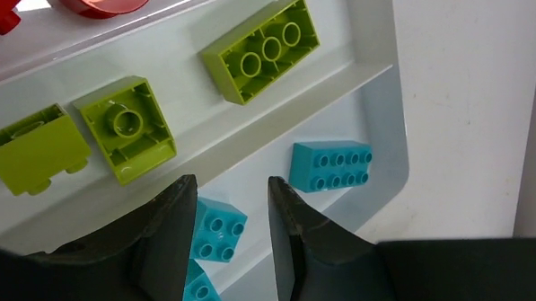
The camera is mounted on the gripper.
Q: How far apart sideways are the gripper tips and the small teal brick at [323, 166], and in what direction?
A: right by 5.5 centimeters
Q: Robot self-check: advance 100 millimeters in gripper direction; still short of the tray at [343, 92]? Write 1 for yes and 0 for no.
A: 0
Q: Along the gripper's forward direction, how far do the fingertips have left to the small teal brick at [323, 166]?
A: 5.5 centimeters
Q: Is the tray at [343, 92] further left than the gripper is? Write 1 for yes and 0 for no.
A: 0
